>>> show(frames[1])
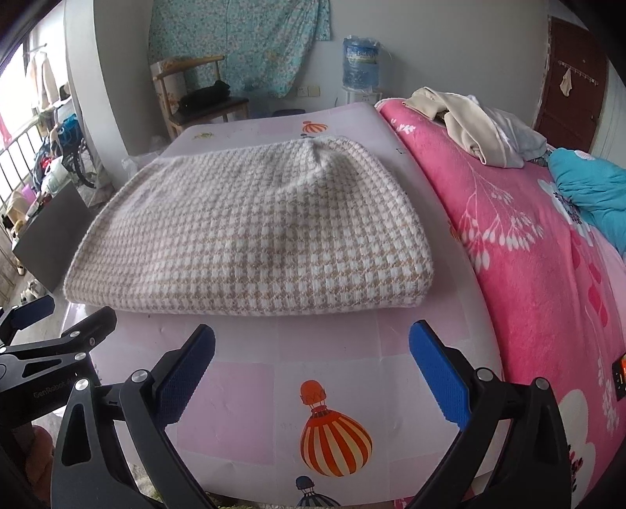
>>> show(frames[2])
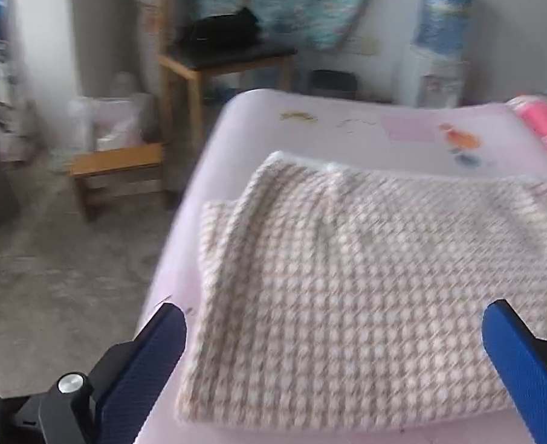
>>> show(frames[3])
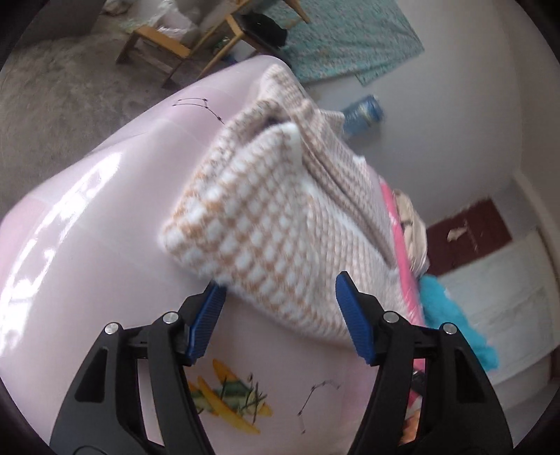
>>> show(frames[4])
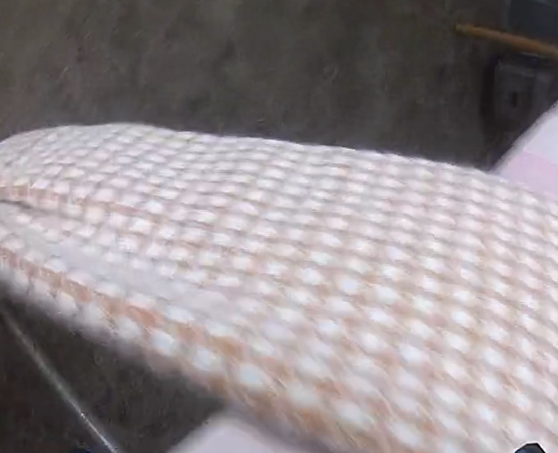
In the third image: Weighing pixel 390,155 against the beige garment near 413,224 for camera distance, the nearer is the beige garment near 413,224.
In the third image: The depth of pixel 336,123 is 422 millimeters.
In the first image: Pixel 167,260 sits 214 millimeters from the camera.
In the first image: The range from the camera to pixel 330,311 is 202 millimeters.
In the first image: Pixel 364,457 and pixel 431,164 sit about 427 millimeters from each other.
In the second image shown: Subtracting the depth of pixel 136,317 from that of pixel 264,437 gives -600 millimeters.
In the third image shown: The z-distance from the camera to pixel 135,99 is 562 millimeters.
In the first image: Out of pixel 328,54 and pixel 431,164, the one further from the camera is pixel 328,54.
